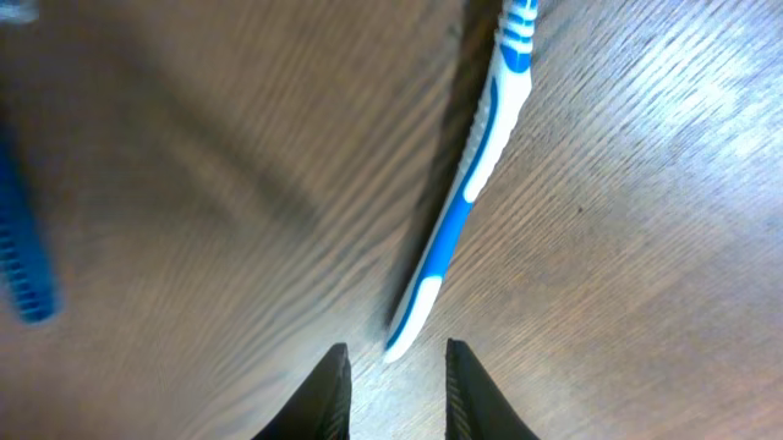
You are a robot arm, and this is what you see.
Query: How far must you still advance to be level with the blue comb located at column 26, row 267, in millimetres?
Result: 42
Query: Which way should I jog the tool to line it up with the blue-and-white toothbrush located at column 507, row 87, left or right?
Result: right
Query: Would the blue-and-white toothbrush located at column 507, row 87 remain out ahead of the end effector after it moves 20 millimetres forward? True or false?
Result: true
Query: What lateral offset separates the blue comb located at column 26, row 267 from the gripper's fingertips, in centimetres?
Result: left by 12.3
